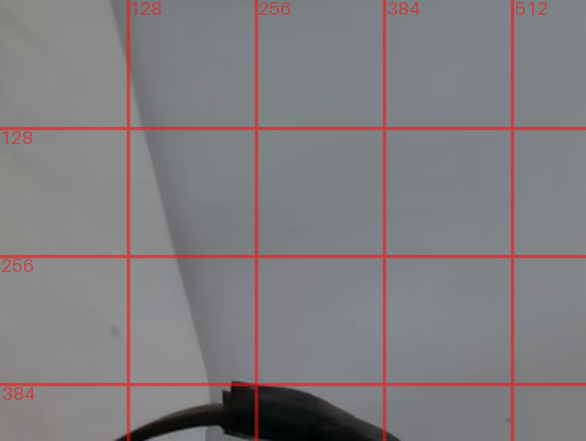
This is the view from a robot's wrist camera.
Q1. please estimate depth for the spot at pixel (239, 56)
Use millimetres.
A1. 666

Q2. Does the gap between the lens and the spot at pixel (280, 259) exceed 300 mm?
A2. Yes.

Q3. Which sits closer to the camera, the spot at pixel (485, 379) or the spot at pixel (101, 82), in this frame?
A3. spot at pixel (485, 379)

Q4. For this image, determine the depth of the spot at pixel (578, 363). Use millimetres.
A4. 478

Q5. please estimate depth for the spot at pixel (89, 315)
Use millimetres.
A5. 469

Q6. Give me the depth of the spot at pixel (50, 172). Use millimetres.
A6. 509

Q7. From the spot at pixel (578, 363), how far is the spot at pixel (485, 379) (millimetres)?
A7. 47

